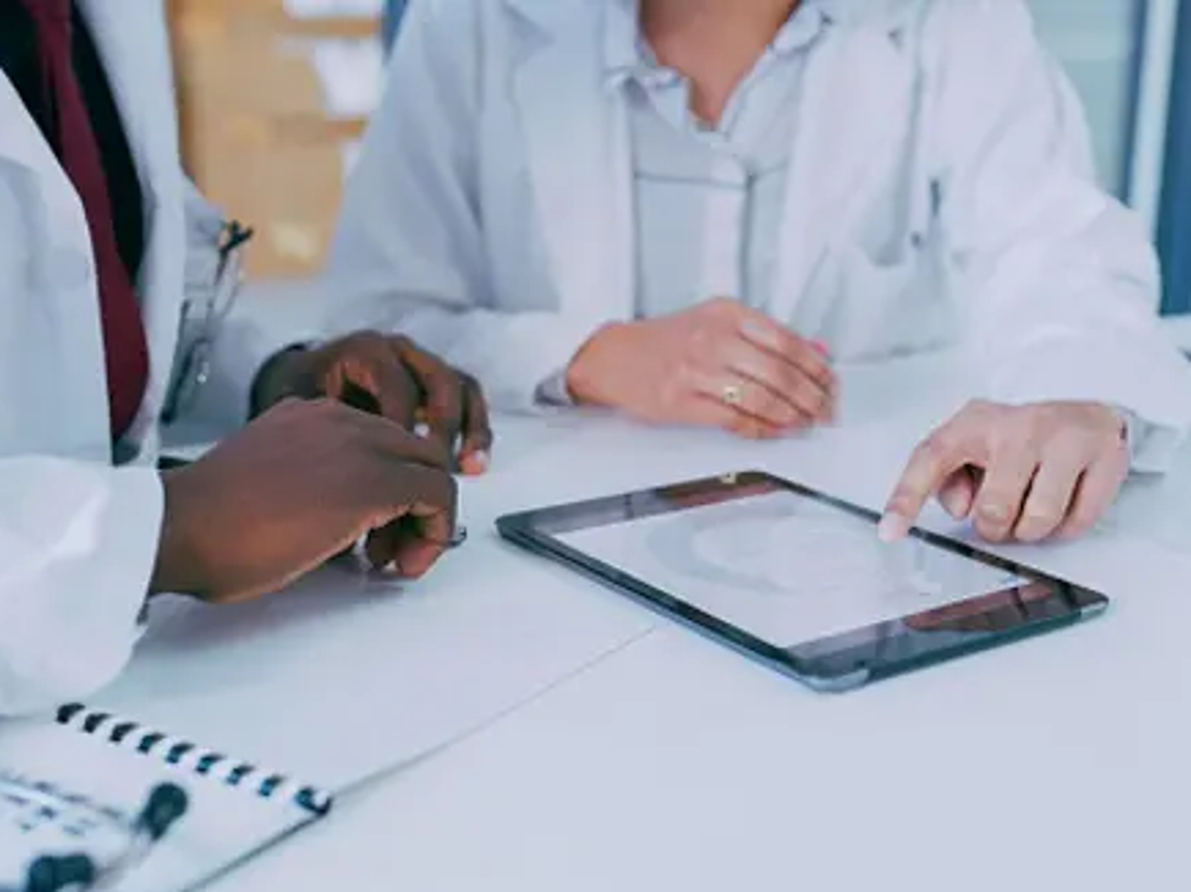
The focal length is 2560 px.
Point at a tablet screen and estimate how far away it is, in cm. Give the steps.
Pixel: (786, 564)
Edge pixels: (561, 536), (1022, 585)
Size in pixels = sqrt((1022 - 561)^2 + (585 - 536)^2) = 464 px
True size ≈ 21.0 cm
Depth = focal length * true size / size in pixels = 2560 * 21.0 / 464 = 115.9 cm
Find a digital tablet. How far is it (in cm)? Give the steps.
Pixel: (799, 577)
Edge pixels: (498, 522), (1090, 616)
Size in pixels = sqrt((1090 - 498)^2 + (616 - 522)^2) = 599 px
True size ≈ 26.7 cm
Depth = focal length * true size / size in pixels = 2560 * 26.7 / 599 = 114.1 cm
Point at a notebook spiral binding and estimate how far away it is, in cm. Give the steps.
Pixel: (193, 758)
Edge pixels: (59, 712), (330, 805)
Size in pixels = sqrt((330 - 59)^2 + (805 - 712)^2) = 287 px
True size ≈ 10.7 cm
Depth = focal length * true size / size in pixels = 2560 * 10.7 / 287 = 95.4 cm
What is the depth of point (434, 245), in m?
1.686
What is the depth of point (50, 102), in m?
1.273
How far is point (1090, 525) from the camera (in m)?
1.248
